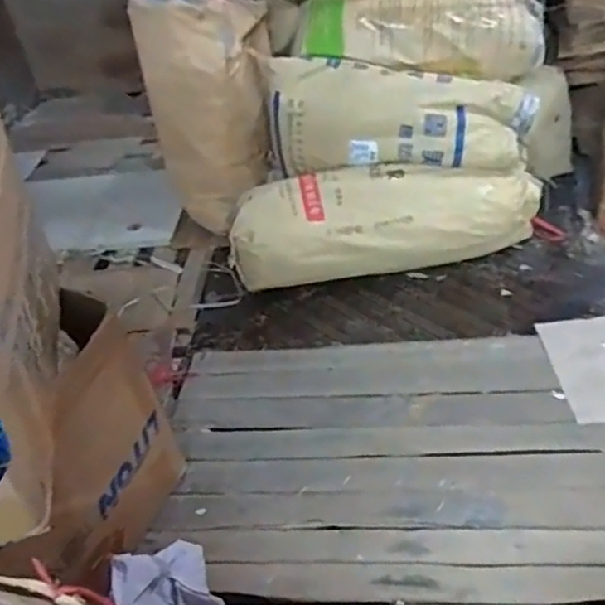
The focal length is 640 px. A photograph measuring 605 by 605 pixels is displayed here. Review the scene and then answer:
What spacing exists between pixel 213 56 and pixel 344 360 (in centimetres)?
111.0

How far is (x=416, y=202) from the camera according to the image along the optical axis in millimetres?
1860

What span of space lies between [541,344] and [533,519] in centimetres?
49.0

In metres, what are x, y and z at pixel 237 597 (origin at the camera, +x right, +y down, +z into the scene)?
(-0.119, 0.543, 1.143)

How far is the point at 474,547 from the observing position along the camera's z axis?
45.70 inches

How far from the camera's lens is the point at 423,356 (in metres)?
1.59

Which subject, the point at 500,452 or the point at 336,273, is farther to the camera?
the point at 336,273

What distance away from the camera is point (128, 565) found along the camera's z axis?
40.84 inches

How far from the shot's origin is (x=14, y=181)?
90.0 centimetres

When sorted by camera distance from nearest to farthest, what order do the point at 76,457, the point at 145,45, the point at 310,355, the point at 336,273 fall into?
1. the point at 76,457
2. the point at 310,355
3. the point at 336,273
4. the point at 145,45

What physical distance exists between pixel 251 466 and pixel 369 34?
128.9 centimetres

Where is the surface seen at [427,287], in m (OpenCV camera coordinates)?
(0.363, -0.042, 1.876)

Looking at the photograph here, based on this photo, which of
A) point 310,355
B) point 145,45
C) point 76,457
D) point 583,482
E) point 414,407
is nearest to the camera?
point 76,457

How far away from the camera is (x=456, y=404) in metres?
1.50

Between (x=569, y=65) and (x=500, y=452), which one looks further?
(x=569, y=65)

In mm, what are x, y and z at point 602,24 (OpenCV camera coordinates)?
(937, -862, 2079)

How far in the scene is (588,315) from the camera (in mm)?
1698

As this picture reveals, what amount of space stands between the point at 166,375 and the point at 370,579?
32.61 inches

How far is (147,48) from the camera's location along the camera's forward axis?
2.10 meters

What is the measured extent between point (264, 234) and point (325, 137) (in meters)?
0.35

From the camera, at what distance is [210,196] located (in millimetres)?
2291

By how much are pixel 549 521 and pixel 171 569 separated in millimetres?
721

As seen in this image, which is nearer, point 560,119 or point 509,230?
point 509,230
